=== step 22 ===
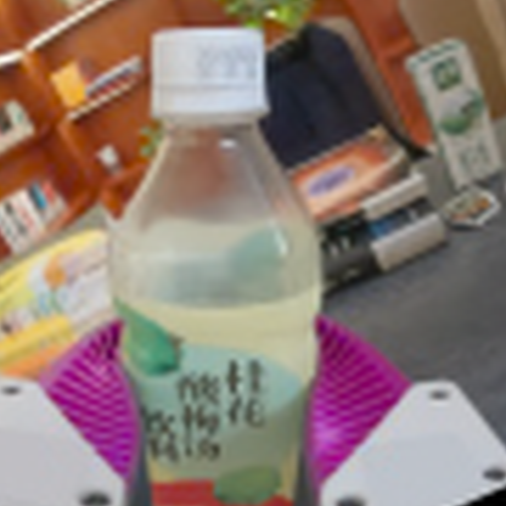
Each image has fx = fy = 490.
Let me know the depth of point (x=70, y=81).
90.8 inches.
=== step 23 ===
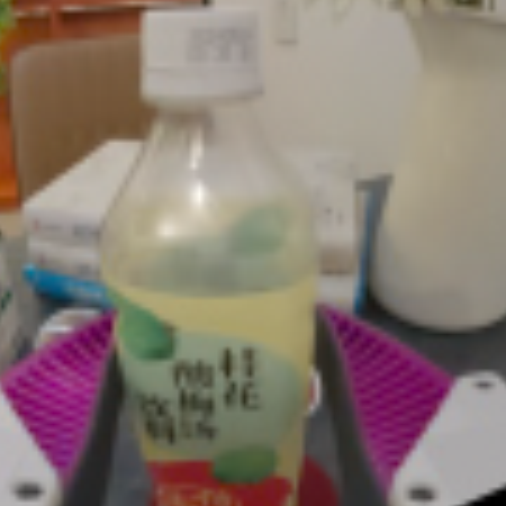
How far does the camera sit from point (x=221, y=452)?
5.0 inches.
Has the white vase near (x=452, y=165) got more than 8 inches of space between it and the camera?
Yes.
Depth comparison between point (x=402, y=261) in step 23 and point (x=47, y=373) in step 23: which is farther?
Point (x=402, y=261) in step 23.
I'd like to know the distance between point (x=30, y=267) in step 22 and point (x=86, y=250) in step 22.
2.7 inches.
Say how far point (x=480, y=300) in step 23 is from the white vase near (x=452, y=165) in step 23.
3.7 inches.
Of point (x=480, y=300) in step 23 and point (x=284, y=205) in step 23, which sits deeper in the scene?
Point (x=480, y=300) in step 23.
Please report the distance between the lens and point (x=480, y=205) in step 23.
11.1 inches.
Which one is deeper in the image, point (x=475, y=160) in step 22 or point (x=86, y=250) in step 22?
Point (x=86, y=250) in step 22.
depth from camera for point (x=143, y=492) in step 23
8.9 inches.
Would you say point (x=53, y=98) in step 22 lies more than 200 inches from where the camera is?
No.
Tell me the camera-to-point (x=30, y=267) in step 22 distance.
19.2 inches.
